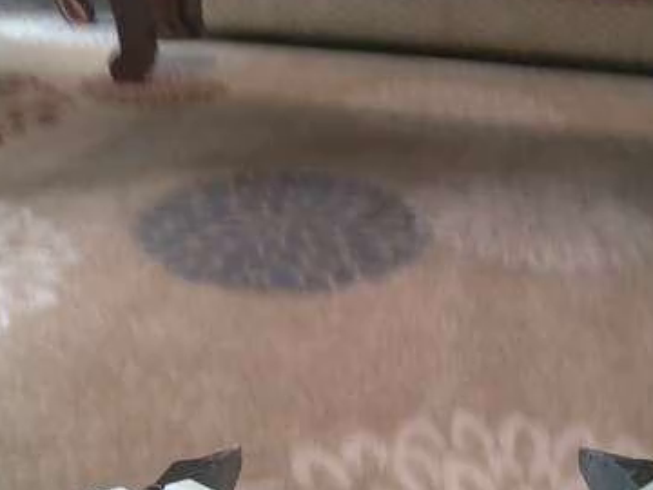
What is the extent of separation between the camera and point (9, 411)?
1.858 ft

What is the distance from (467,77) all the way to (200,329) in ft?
4.036

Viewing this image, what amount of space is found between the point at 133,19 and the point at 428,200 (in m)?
0.828

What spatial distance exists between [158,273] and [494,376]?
14.90 inches

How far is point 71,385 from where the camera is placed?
0.597 meters

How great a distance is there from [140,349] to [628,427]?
42.9cm

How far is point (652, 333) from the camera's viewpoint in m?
0.687

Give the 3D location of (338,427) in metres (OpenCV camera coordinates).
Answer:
(0.010, 0.144, 0.554)

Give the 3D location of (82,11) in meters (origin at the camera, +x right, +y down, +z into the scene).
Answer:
(-0.687, -0.658, 2.114)

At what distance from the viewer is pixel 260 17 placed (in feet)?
6.180

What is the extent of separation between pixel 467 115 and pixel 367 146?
0.305 metres

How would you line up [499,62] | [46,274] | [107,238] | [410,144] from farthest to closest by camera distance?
[499,62], [410,144], [107,238], [46,274]

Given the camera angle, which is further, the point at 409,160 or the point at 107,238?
the point at 409,160

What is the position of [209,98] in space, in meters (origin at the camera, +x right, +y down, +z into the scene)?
(-0.228, -0.286, 1.445)

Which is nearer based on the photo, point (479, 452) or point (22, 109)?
point (479, 452)

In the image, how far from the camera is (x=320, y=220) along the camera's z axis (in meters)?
0.919

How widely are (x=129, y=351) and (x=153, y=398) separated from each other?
78mm

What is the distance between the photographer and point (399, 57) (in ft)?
6.178

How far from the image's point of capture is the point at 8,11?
7.344ft

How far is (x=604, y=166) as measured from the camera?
1151 millimetres

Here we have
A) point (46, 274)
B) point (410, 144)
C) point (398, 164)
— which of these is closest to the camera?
point (46, 274)

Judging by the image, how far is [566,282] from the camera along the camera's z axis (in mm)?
781
